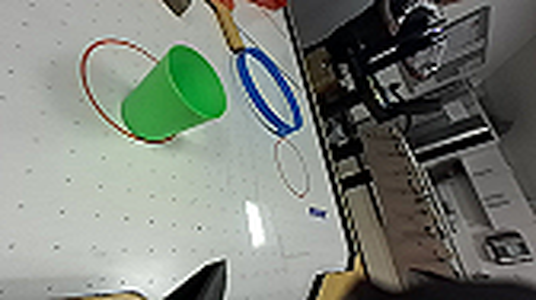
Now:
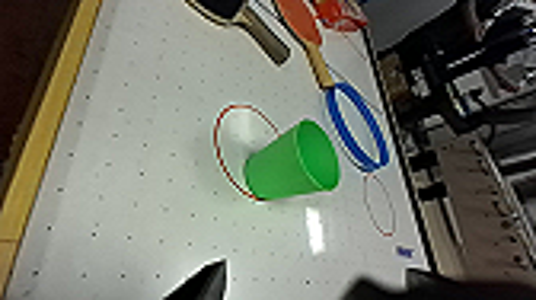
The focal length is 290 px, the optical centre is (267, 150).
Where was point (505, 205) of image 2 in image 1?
[418, 183]
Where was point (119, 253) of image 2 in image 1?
out of view
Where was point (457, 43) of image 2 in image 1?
[376, 39]
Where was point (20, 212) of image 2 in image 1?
out of view
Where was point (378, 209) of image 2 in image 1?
[290, 170]
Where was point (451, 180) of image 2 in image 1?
[374, 164]
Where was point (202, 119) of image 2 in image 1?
[63, 43]
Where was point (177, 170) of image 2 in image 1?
[17, 89]
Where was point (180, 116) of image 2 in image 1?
[28, 33]
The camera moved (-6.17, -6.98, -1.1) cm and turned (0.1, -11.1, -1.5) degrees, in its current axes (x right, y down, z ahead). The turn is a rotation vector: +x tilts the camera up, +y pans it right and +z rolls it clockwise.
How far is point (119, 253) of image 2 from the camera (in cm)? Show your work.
Match in image 1: out of view, so can't triangulate
Depth ≈ 20.8 cm
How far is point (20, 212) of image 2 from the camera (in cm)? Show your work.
Match in image 1: out of view, so can't triangulate
Depth ≈ 16.3 cm
